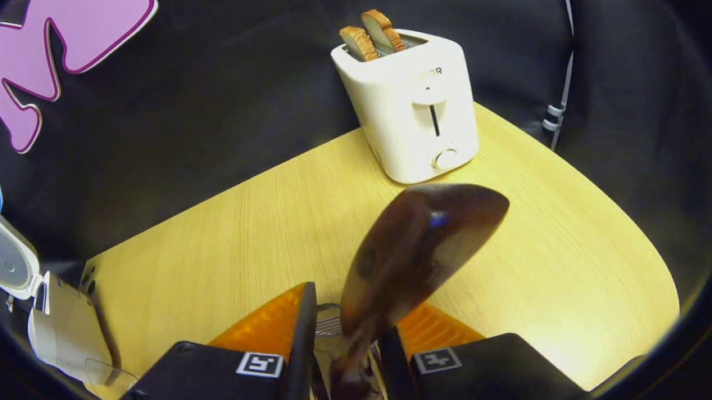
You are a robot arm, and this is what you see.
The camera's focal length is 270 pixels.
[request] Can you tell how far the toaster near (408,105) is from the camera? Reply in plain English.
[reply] Around 216 millimetres.
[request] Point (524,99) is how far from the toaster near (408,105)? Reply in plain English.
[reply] Best guess: 353 millimetres.
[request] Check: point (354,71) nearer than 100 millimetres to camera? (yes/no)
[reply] No
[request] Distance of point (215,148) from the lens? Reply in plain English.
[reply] 357 millimetres from the camera.
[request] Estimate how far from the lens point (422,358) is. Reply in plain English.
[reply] Estimated at 70 millimetres.
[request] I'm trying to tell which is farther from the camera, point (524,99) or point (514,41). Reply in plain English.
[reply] Point (524,99).
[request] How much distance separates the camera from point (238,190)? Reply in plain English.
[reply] I'd say 421 millimetres.
